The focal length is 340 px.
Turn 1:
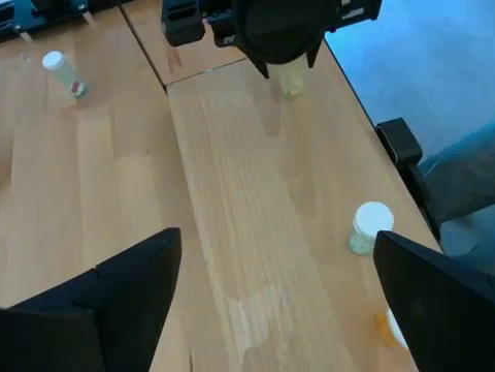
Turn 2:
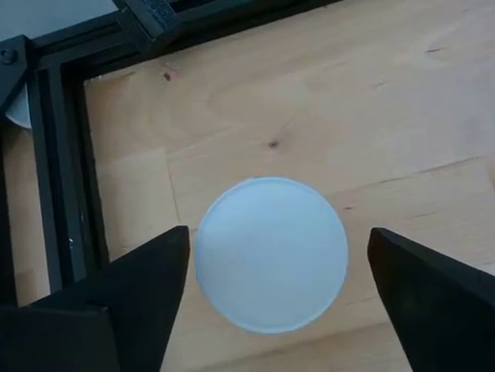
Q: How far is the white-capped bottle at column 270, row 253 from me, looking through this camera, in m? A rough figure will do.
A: about 0.10 m
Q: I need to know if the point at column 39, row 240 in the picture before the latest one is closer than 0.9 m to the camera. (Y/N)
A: Y
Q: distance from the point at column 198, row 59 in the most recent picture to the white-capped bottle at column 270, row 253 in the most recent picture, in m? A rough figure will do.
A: about 0.13 m
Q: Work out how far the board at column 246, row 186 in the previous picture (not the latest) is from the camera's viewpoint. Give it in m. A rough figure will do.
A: about 0.33 m
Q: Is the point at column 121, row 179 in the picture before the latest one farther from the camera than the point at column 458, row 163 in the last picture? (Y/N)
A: Y
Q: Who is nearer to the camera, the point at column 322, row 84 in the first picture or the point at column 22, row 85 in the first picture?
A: the point at column 322, row 84 in the first picture
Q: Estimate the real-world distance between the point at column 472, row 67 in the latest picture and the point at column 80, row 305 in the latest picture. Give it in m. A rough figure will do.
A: about 0.19 m
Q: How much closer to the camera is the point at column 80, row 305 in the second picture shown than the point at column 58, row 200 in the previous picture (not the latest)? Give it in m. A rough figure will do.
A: 0.35 m
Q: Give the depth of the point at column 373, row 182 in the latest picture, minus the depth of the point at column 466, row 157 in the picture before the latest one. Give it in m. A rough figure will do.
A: -0.54 m
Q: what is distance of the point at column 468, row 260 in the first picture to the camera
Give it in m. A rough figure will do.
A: about 0.72 m
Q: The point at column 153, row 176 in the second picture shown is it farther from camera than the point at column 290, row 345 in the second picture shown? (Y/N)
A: Y
